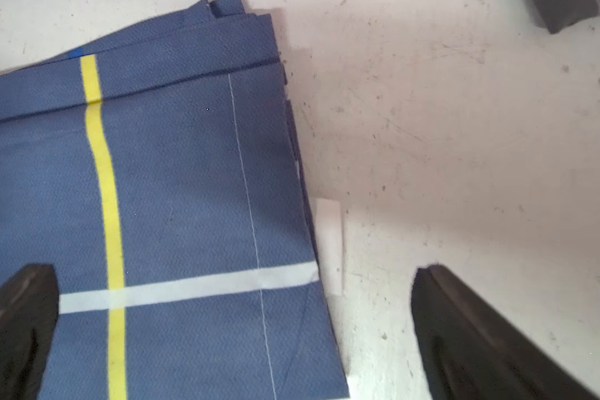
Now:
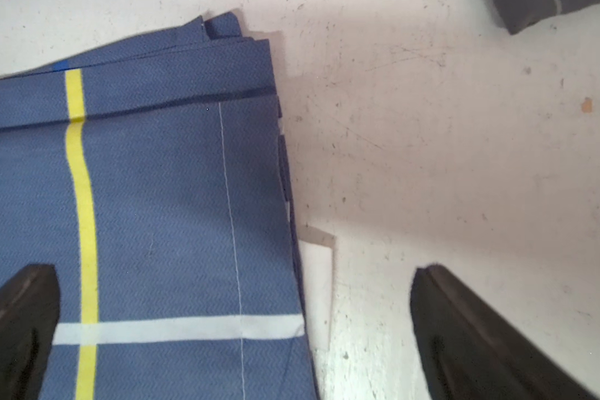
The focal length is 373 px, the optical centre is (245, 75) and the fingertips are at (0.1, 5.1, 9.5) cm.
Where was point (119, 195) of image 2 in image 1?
[139, 168]
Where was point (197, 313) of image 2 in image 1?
[217, 270]
